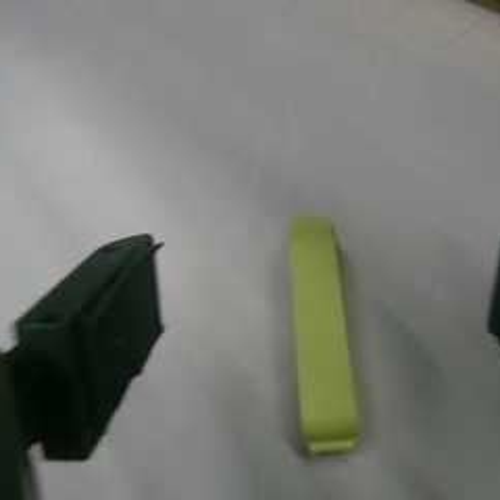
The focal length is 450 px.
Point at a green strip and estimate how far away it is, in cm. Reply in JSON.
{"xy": [328, 403], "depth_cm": 10.4}
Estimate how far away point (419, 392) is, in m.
0.115
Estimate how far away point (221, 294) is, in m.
0.134
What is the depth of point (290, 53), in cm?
19.1
